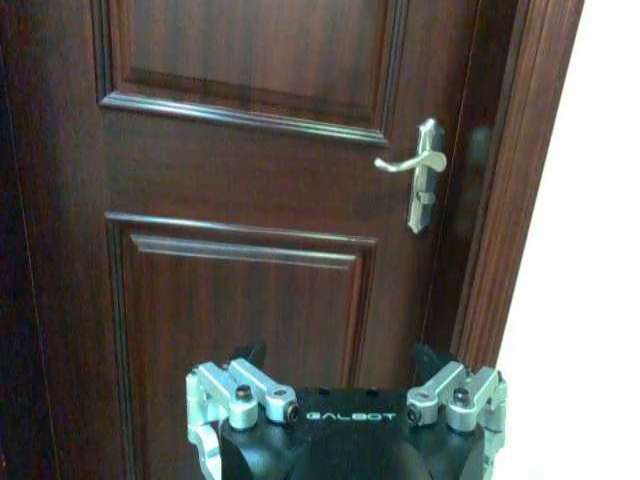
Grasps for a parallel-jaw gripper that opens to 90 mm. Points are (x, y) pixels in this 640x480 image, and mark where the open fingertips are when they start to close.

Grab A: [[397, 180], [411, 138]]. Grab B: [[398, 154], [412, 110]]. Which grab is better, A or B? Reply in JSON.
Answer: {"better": "A", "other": "finger_hits_object"}

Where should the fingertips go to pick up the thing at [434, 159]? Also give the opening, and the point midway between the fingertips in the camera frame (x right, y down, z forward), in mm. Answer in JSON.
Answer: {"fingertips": [[403, 173], [405, 146]], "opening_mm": 34, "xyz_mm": [131, -102, 531]}

